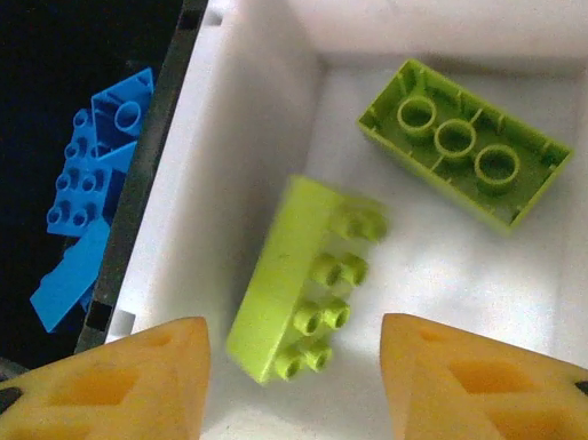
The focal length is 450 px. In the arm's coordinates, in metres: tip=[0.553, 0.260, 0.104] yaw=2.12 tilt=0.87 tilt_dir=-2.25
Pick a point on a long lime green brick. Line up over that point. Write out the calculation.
Long lime green brick: pixel (310, 268)
Going straight down, the gripper lands at: (374, 337)
Offset right in the image ≈ -0.005 m
Offset up in the image ≈ 0.018 m
Image right, in the arm's axes = (cos(yaw), sin(yaw)) = (cos(2.12), sin(2.12)) = (-0.522, 0.853)
Image up, in the arm's axes = (-sin(yaw), cos(yaw)) = (-0.853, -0.522)
Move = offset right × image right + offset up × image up = -0.005 × (-0.522, 0.853) + 0.018 × (-0.853, -0.522) = (-0.013, -0.014) m
Goal = tip + move = (0.553, 0.260) + (-0.013, -0.014) = (0.540, 0.246) m
Distance to move = √((-0.013)² + (-0.014)²) = 0.019 m
Lined up already (within 0.02 m)? 0.019 < 0.02, so yes
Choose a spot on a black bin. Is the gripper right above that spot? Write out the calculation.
Black bin: pixel (65, 22)
Going straight down, the gripper lands at: (374, 337)
Offset right in the image ≈ -0.120 m
Offset up in the image ≈ 0.138 m
Image right, in the arm's axes = (cos(yaw), sin(yaw)) = (cos(2.12), sin(2.12)) = (-0.522, 0.853)
Image up, in the arm's axes = (-sin(yaw), cos(yaw)) = (-0.853, -0.522)
Move = offset right × image right + offset up × image up = -0.120 × (-0.522, 0.853) + 0.138 × (-0.853, -0.522) = (-0.055, -0.174) m
Goal = tip + move = (0.553, 0.260) + (-0.055, -0.174) = (0.498, 0.086) m
Distance to move = √((-0.055)² + (-0.174)²) = 0.182 m
Lined up (within 0.02 m)? 0.182 ≥ 0.02, so no
